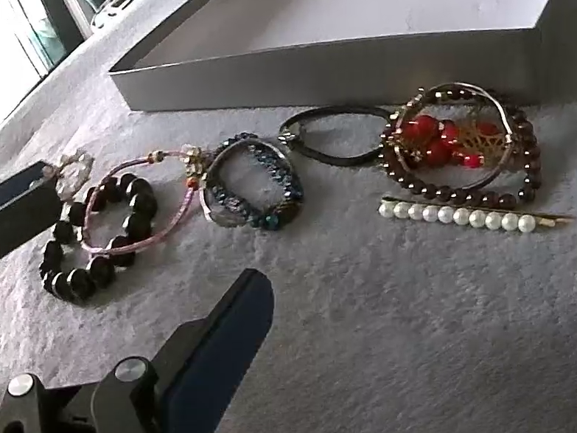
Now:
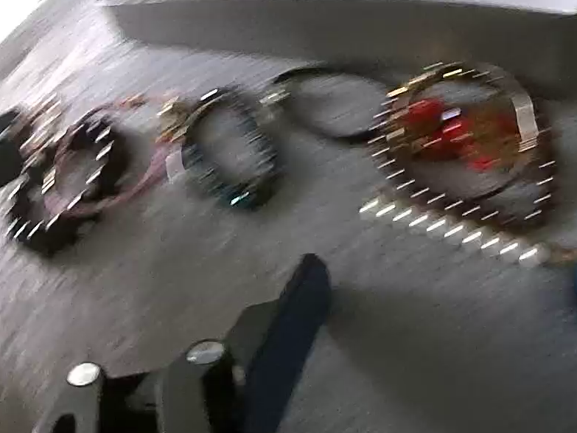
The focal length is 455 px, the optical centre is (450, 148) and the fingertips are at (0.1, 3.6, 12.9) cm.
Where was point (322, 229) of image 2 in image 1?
[346, 232]
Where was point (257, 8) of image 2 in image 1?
[259, 64]
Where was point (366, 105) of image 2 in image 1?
[368, 132]
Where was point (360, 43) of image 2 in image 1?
[355, 83]
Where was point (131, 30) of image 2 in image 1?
[138, 101]
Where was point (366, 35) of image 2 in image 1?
[361, 74]
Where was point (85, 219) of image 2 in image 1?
[121, 260]
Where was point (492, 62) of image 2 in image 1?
[469, 81]
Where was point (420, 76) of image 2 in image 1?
[409, 102]
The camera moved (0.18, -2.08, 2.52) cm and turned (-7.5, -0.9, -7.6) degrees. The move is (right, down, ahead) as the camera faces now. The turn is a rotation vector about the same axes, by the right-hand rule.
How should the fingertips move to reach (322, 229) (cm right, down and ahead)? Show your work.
Match in image 1: (346, 232)
Lens distortion: small
Without the rotation = (346, 232) rotated by (7.5, 0.9, 7.6) degrees = (349, 158)
Disparity in y = 158 - 229 = -71 px
Pixels from centre = 158 - 148 = 10 px
Depth = (focal length * move down - pixels from centre * move ahead) / disparity = (455 * (-2.08) - 10 * 2.52) / (-71) = (-946.4 - 25.2) / (-71) = -971.6 / (-71) = 13.7 cm
Right of the camera ≈ -4.0 cm
Down from the camera ≈ 2.5 cm
From the fingertips = (right, down, depth) - fingertips = (-4.0, 2.5, 13.7) - (0.1, 3.6, 12.9) = (-4.1, -1.1, 0.8) cm
Is that point where the fingertips would close? maybe
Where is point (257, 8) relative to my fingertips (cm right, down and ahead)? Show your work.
Match in image 1: (259, 64)
Lens distortion: too large to triangulate
Estimated depth ≈ 17.2 cm
Right of the camera ≈ -8.1 cm
Down from the camera ≈ -5.9 cm
From the fingertips = (right, down, depth) - fingertips = (-8.1, -5.9, 17.2) - (0.1, 3.6, 12.9) = (-8.2, -9.5, 4.3) cm
Is that point where the fingertips would close? no
